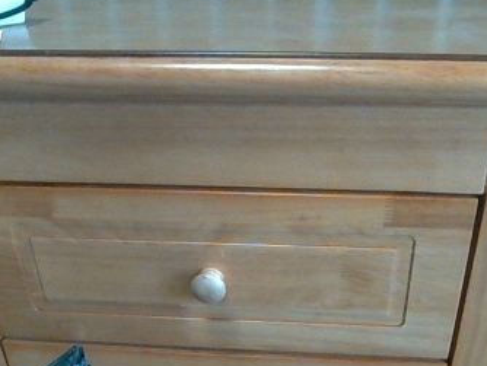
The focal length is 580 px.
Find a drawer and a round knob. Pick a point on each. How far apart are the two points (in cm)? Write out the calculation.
Drawer: pixel (318, 273), depth ≈ 42.7 cm
Round knob: pixel (207, 287), depth ≈ 42.5 cm
Gap in the image plane ≈ 8.2 cm
Depth gap = 42.7 - 42.5 = 0.2 cm
Distance = √(gap in the image plane² + depth gap²) = √(8.2² + 0.2²) = 8.2 cm
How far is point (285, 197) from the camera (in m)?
0.396
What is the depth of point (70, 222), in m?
0.421
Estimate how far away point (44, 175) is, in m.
0.398
